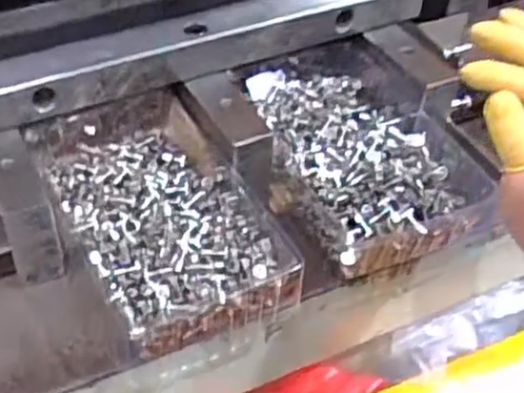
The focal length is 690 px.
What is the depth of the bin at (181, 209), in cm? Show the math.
Opposite edges: (89, 109), (233, 328)
True size ≈ 19.6 cm
Apparent size = sqrt((233 - 89)^2 + (328 - 109)^2) = 262 px
Distance from the camera = focal length * true size / apparent size = 690 * 19.6 / 262 = 51.6 cm
